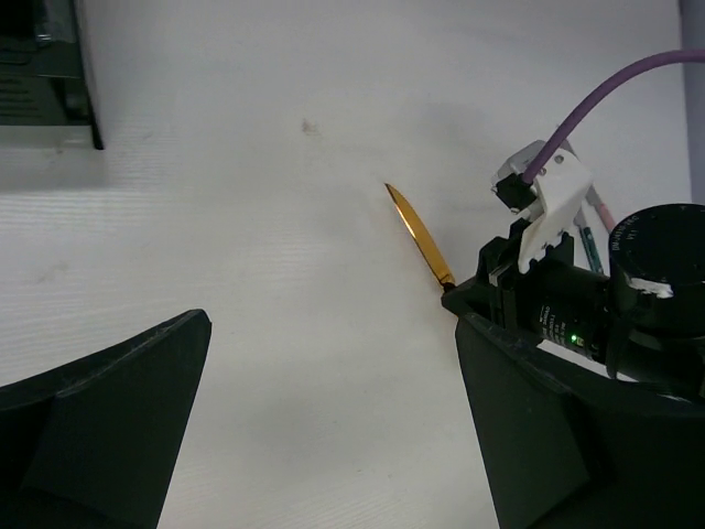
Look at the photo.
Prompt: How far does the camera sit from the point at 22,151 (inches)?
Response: Approx. 11.5 in.

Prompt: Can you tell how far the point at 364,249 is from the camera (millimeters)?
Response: Approx. 405 mm.

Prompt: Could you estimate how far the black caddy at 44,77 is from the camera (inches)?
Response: Approx. 7.7 in.

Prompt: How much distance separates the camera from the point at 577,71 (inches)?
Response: Approx. 21.2 in.

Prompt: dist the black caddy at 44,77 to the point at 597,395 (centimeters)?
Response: Approx. 24.6 cm.

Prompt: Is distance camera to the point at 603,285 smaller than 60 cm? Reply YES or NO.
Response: YES.

